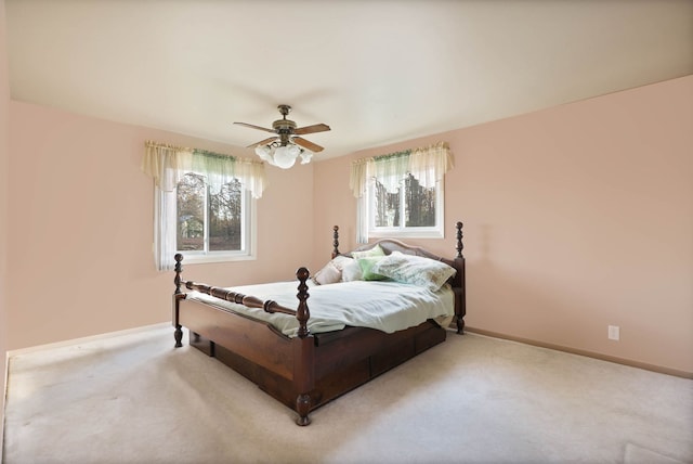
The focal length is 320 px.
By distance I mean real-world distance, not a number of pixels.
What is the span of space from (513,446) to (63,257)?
4301 mm

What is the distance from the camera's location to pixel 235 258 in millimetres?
4691

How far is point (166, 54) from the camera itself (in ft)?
7.56

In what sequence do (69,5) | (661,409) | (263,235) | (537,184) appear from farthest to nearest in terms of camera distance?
(263,235) > (537,184) > (661,409) > (69,5)

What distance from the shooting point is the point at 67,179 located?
3.38m

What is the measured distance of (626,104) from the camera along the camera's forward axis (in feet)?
9.53

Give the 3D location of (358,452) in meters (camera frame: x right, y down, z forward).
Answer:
(0.07, 1.21, 1.76)

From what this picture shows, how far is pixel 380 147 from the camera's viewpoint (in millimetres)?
4770

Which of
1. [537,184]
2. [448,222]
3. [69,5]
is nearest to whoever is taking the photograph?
[69,5]

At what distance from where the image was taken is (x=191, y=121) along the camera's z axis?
12.1 feet

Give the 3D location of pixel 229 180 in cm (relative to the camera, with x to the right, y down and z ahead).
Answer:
(-167, -73, 455)

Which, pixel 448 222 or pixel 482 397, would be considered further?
pixel 448 222

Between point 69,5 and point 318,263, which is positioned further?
point 318,263

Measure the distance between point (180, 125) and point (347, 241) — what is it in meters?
2.81

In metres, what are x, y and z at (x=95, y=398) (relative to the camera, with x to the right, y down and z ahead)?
(-1.81, 1.20, 2.32)

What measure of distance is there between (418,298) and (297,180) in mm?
3198

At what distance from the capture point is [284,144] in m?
3.02

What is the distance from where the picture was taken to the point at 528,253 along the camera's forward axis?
3.47 m

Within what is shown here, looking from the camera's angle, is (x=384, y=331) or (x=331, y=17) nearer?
(x=331, y=17)

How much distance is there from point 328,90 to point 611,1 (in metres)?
1.96

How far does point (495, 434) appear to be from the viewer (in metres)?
1.91

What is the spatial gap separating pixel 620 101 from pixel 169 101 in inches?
167

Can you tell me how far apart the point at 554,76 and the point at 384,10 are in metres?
1.67
